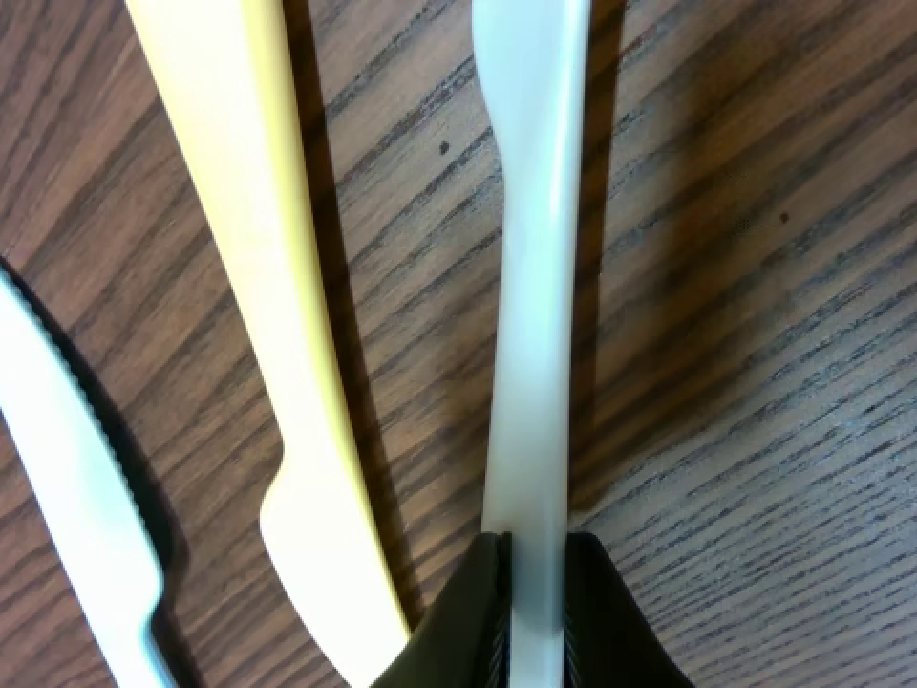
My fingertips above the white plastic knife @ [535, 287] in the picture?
no

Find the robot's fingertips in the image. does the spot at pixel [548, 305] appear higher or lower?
higher

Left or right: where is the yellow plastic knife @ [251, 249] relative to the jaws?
left

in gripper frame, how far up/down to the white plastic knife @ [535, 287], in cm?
4.1 centimetres up

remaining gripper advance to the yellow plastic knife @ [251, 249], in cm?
1.4 centimetres

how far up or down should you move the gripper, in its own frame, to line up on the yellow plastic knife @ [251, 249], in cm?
4.6 centimetres up

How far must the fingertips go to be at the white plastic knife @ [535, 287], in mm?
43 millimetres

